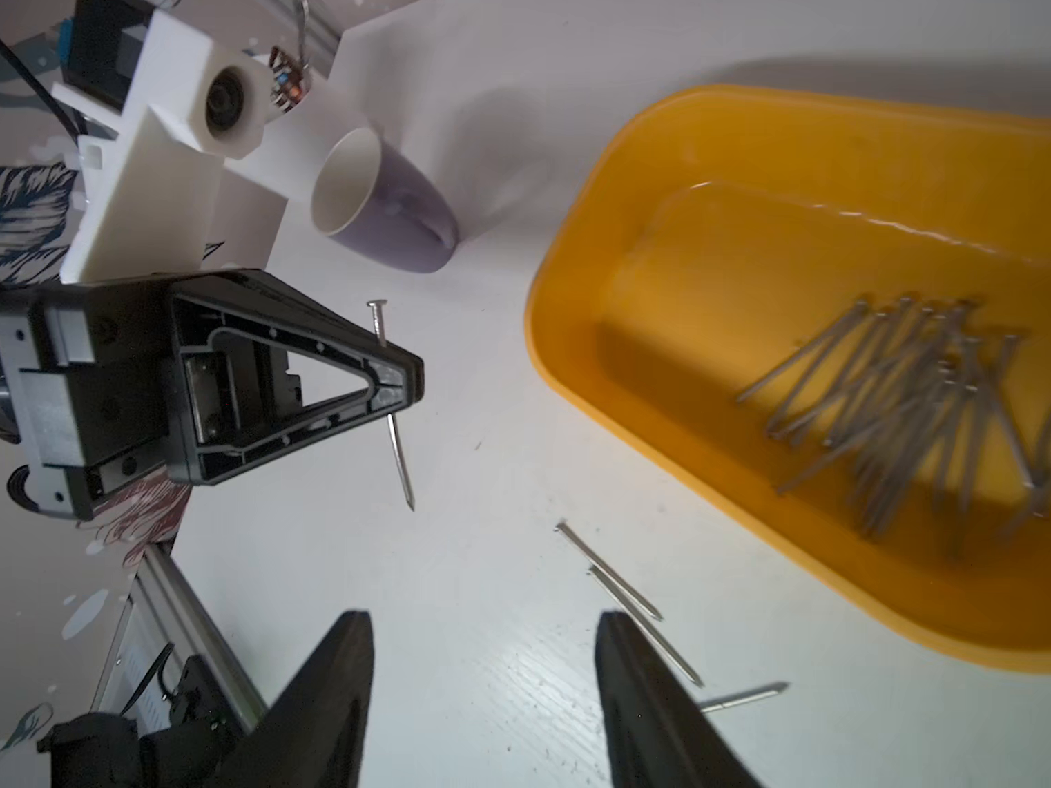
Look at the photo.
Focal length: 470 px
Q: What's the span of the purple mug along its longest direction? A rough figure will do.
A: 12 cm.
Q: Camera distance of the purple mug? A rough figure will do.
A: That's 33 cm.
